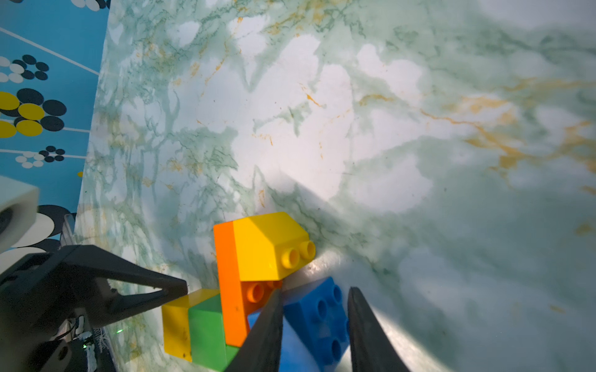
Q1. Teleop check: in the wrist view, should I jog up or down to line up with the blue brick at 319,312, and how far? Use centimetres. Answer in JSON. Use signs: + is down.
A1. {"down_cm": 0.5}

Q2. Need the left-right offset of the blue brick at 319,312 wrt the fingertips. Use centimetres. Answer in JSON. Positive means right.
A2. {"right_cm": 0.4}

